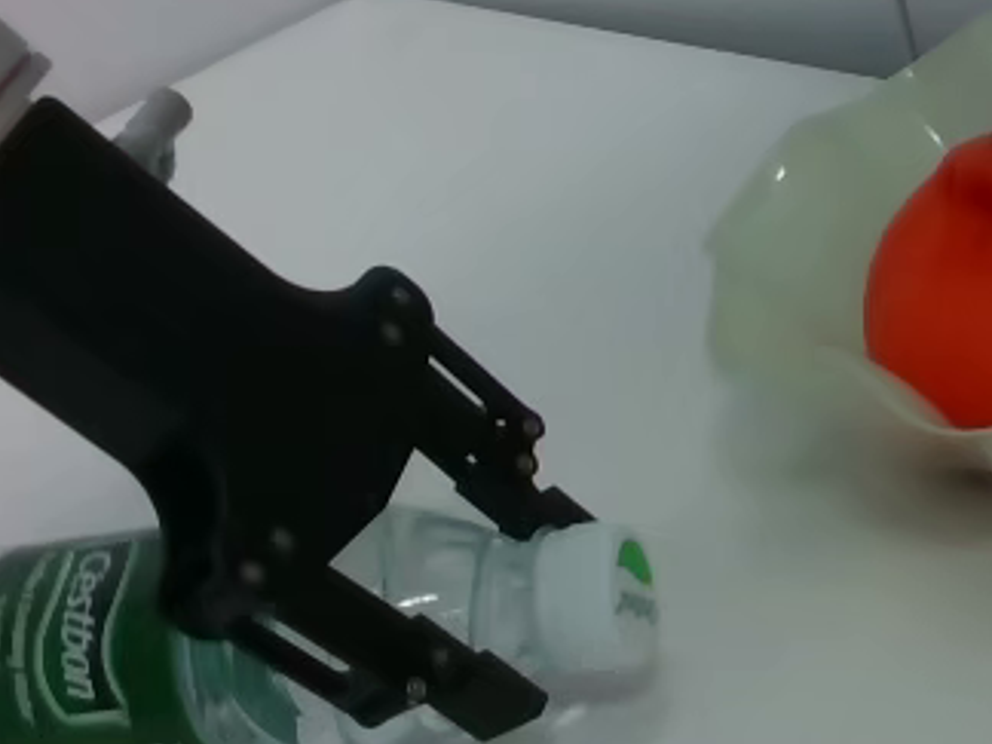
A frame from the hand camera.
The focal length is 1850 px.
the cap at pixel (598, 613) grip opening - 2.8cm
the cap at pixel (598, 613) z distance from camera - 38.9cm
